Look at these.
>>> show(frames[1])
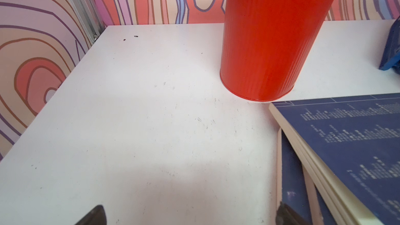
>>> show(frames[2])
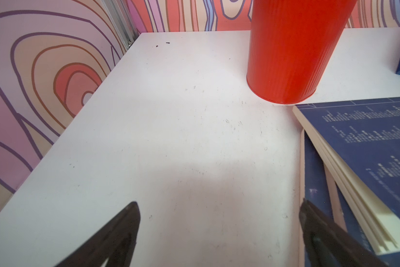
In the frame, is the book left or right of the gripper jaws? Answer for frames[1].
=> Right.
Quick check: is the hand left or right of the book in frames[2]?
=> Left.
